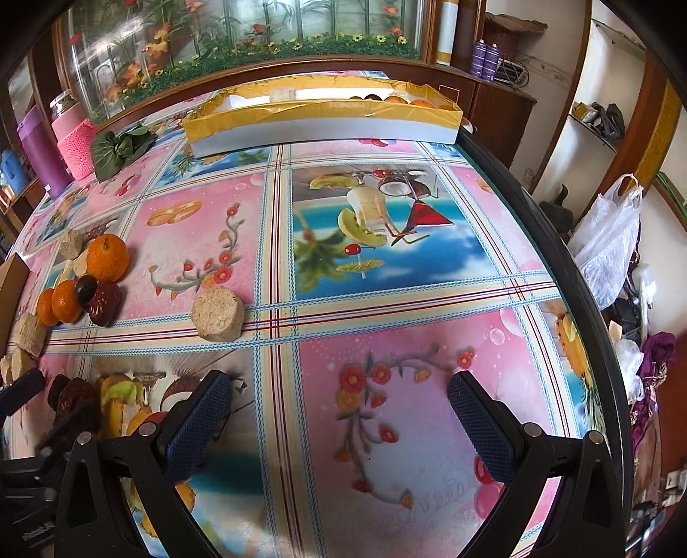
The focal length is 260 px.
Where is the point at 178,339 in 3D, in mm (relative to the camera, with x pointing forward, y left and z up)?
(123, 87, -24)

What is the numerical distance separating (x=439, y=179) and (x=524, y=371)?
0.165 m

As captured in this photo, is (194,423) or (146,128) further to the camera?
(146,128)

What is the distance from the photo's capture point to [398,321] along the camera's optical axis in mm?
129

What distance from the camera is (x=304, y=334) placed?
126 millimetres

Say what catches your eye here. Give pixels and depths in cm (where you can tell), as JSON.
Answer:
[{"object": "purple flask", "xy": [39, 150]}, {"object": "long yellow-rimmed tray", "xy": [322, 125], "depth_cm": 21.4}, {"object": "pink-sleeved jar", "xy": [75, 140]}]

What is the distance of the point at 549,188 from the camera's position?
0.845 m

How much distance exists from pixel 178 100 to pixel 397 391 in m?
1.359

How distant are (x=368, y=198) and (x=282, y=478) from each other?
179 millimetres

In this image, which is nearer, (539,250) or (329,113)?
(539,250)

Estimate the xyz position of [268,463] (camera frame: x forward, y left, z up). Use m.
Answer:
(0.093, 0.030, -0.071)

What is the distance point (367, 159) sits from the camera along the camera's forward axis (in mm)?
211

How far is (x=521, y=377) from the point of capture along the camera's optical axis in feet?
0.358

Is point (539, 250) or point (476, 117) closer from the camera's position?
point (539, 250)

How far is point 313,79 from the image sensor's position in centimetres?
29.8

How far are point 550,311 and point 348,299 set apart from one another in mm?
131

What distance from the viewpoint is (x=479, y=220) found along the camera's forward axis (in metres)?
0.172

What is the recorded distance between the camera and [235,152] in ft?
0.748
